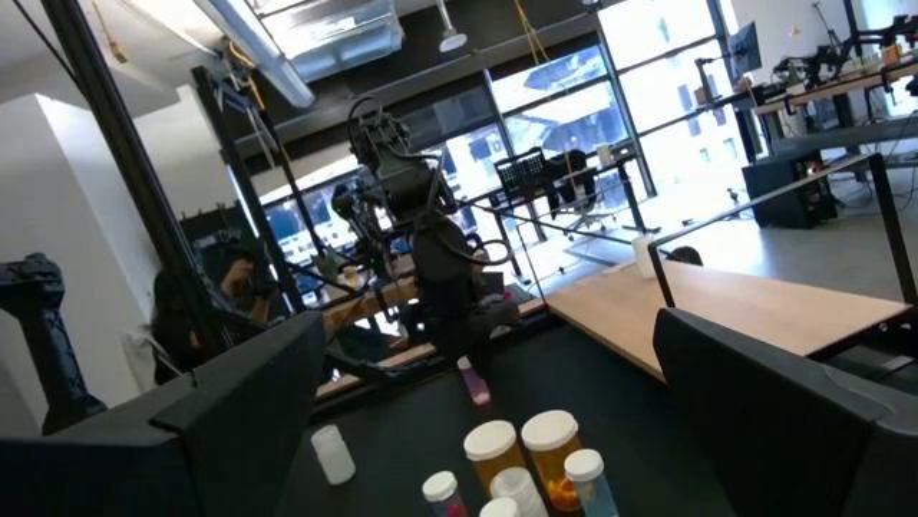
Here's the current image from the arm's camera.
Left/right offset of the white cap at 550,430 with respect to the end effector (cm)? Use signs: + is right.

6.1

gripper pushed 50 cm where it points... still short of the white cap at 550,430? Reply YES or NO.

NO

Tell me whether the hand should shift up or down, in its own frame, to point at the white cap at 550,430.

down

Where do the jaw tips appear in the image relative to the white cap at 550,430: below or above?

above

